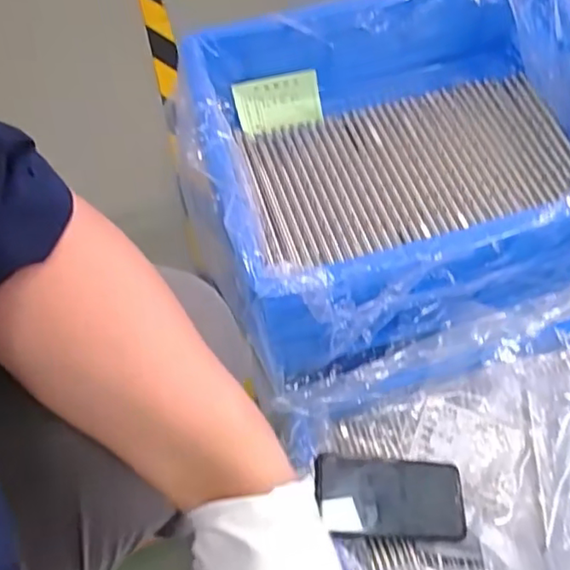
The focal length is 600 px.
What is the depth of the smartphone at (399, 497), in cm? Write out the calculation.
Edges: (315, 493), (463, 503)
Physical size across the line of sight: about 15.2 cm
Size in the image = sqrt((463 - 315)^2 + (503 - 493)^2) = 148 px
Distance = focal length * physical size / size in the image = 600 * 15.2 / 148 = 61.6 cm
